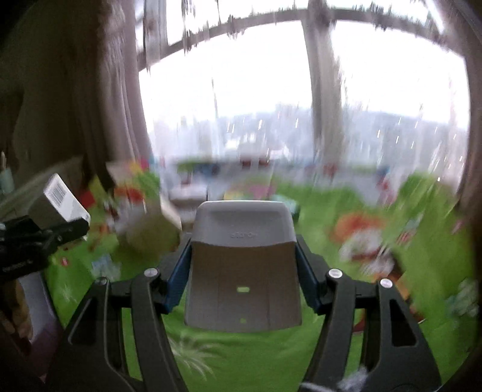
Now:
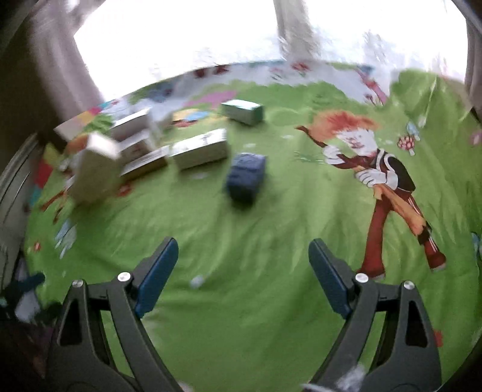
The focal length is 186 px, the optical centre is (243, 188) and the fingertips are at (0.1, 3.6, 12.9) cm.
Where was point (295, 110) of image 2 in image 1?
[322, 212]
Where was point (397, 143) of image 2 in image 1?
[397, 237]
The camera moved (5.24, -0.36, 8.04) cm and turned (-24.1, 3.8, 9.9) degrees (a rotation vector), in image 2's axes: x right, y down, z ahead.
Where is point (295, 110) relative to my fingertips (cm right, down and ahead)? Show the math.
Match in image 1: (322, 212)
Lens distortion: too large to triangulate
Depth by eye: about 27.1 cm
Right of the camera: about 8.3 cm
Down from the camera: about -12.5 cm
From the fingertips = (right, down, depth) - fingertips = (8.3, -12.5, 27.1) - (0.1, 3.6, 12.9) = (8.2, -16.1, 14.2) cm
Is that point where the fingertips would close? no
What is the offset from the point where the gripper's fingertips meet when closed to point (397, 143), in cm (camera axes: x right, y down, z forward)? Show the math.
Match in image 1: (397, 237)
Lens distortion: too large to triangulate
Depth by eye: about 18.6 cm
Right of the camera: about 21.5 cm
Down from the camera: about -6.4 cm
From the fingertips = (right, down, depth) - fingertips = (21.5, -6.4, 18.6) - (0.1, 3.6, 12.9) = (21.4, -10.0, 5.7) cm
Is that point where the fingertips would close? no
